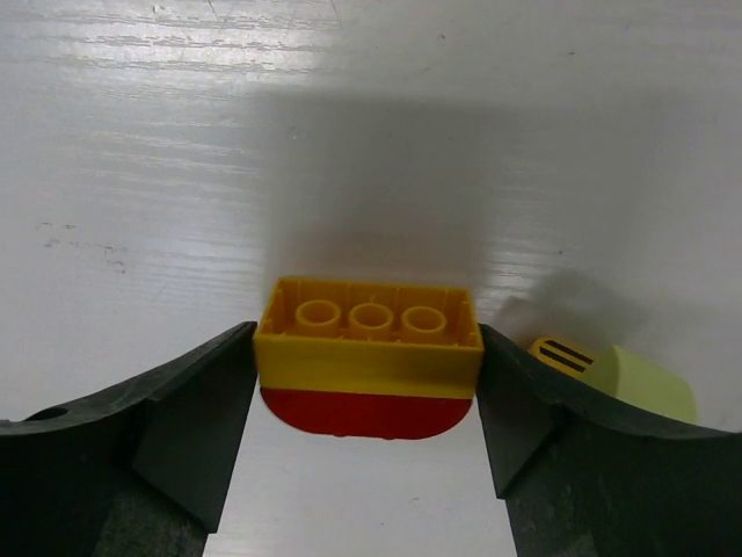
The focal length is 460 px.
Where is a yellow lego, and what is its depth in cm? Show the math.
Position in the image: (336, 337)
Endpoints: (258, 331), (481, 344)
Size in pixels = sqrt((481 - 258)^2 + (344 - 331)^2) = 223 px
Physical size ≈ 6.1 cm
Depth = focal length * physical size / size in pixels = 460 * 6.1 / 223 = 12.6 cm
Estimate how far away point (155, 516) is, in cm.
8.4
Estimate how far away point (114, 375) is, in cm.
17.3
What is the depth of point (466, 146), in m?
0.127
